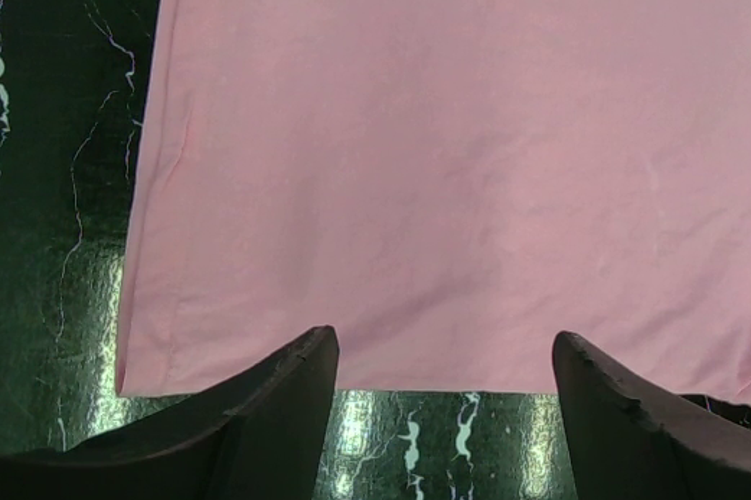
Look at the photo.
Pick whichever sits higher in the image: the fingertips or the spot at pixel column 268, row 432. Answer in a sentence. The fingertips are higher in the image.
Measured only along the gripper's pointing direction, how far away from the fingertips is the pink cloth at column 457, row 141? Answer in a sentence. Projected onto the approach axis, the distance from the fingertips to the pink cloth at column 457, row 141 comes to 7.9 inches.
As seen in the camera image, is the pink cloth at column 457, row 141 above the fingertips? Yes.
